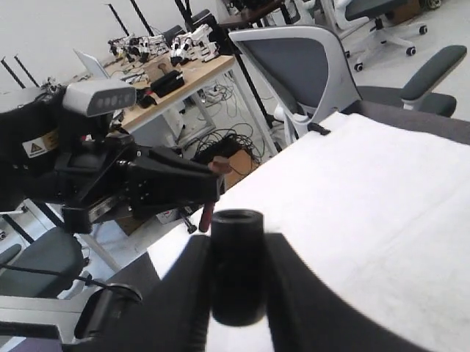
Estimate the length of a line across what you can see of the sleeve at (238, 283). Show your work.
Actual size ≈ 3.5 cm
Edge pixels: (238, 209), (238, 326)
Apparent size = 326 − 209 = 117 px
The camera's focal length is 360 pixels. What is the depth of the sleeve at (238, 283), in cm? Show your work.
Distance from the camera = focal length × actual size ÷ apparent size = 360 × 3.5 ÷ 117 = 10.8 cm
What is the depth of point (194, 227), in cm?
82.5
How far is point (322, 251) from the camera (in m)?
0.605
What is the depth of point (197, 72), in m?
1.985
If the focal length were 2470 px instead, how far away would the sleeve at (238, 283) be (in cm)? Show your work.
Distance from the camera = focal length × actual size ÷ apparent size = 2470 × 3.5 ÷ 117 = 73.9 cm
